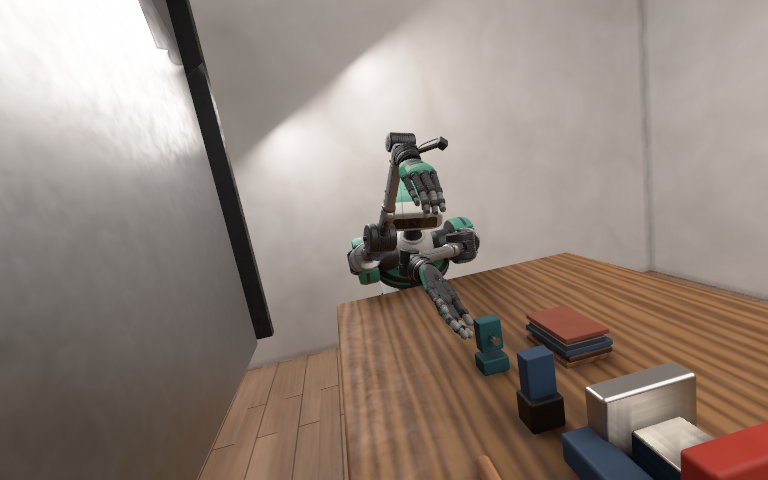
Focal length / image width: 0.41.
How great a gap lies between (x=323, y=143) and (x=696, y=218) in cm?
277.2

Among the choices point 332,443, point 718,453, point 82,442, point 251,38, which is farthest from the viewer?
point 251,38

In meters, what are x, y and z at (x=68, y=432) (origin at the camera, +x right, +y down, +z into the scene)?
(-0.588, 0.359, 0.618)

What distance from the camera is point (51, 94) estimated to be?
74.5 cm

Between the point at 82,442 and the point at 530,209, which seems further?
the point at 530,209

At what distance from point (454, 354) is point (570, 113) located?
8.199ft

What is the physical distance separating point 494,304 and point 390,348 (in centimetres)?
37.2

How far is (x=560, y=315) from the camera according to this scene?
2.505 ft

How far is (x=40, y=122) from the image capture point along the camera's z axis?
699 millimetres

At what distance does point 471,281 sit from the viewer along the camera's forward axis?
1273 millimetres

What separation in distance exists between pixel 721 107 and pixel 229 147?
3229 millimetres

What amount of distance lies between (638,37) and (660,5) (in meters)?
0.212

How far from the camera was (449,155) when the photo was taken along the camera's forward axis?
2449mm

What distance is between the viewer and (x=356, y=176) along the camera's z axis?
236.1 cm

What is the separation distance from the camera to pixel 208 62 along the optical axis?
210.4 cm

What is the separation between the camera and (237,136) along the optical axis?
2196 mm

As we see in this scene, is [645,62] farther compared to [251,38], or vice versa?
[645,62]

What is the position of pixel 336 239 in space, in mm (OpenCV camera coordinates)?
(-345, -4, 2406)

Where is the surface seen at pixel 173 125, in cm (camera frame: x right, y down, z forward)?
(-85.9, -46.7, 135.2)

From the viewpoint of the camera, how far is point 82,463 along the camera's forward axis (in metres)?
0.633

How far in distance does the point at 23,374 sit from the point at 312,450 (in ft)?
4.240

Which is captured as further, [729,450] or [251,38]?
[251,38]

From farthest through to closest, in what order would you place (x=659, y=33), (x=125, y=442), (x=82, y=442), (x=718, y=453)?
(x=659, y=33) > (x=125, y=442) > (x=82, y=442) > (x=718, y=453)
